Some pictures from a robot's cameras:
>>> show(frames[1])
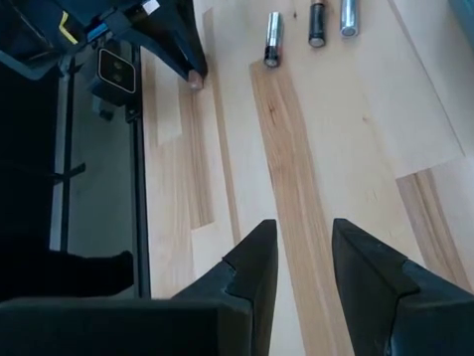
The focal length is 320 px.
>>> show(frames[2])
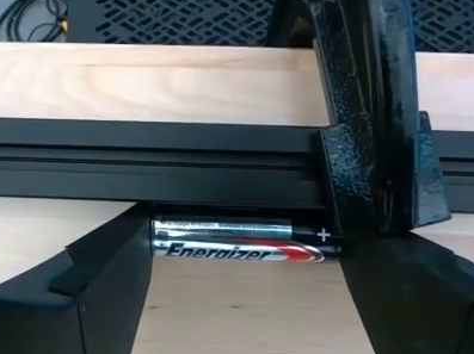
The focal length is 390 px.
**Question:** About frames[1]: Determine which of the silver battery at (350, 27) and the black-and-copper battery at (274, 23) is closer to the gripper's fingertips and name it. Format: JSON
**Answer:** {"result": "silver battery"}

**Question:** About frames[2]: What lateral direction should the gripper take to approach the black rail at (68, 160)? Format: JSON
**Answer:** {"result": "left"}

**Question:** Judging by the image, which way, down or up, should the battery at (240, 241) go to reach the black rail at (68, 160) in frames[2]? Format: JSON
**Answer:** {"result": "up"}

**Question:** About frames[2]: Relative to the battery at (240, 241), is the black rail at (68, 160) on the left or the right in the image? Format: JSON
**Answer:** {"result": "left"}

